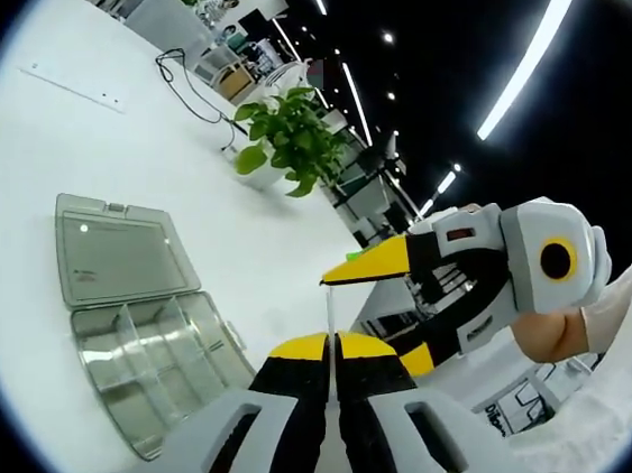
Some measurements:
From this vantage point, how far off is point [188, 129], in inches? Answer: Roughly 19.7 inches.
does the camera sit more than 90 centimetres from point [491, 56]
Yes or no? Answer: Yes.
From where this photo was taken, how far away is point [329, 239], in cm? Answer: Roughly 108.3 centimetres.
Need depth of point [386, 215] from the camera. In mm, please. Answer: Roughly 5476 millimetres.
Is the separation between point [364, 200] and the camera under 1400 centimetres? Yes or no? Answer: Yes.
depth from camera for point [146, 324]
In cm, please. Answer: Roughly 18.2 centimetres.
